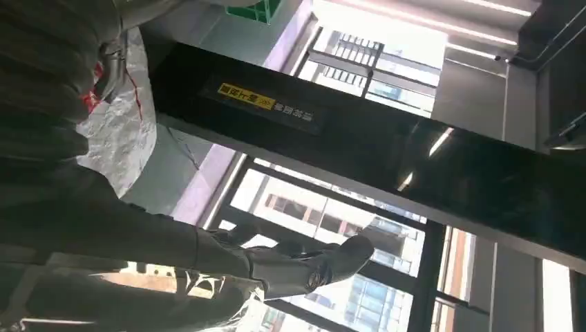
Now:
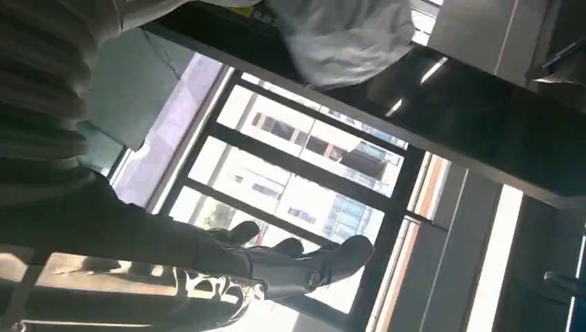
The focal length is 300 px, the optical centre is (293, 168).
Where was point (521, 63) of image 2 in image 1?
[526, 133]
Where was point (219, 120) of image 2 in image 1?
[232, 204]
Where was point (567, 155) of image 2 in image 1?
out of view
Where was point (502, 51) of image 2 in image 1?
[505, 122]
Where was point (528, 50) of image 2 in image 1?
[530, 120]
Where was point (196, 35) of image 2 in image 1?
[220, 129]
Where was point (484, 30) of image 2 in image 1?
[483, 105]
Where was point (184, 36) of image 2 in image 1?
[208, 130]
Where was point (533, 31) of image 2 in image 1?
[529, 103]
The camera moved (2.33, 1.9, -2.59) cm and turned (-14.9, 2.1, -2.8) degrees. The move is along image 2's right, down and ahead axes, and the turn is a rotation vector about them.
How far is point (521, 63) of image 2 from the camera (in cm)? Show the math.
In image 1: (526, 133)
Lens distortion: small
Corrected for the turn = (526, 133) rotated by (14.9, -2.1, 2.8) degrees = (526, 64)
Parallax in x = 526 − 521 = 5 px, too small to triangulate
Depth by eye ≈ 258.1 cm
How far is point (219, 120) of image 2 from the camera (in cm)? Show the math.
In image 1: (232, 204)
Lens distortion: small
Corrected for the turn = (232, 204) rotated by (14.9, -2.1, 2.8) degrees = (220, 122)
Parallax in y = 122 − 120 = 2 px, too small to triangulate
Depth by eye ≈ 298.5 cm
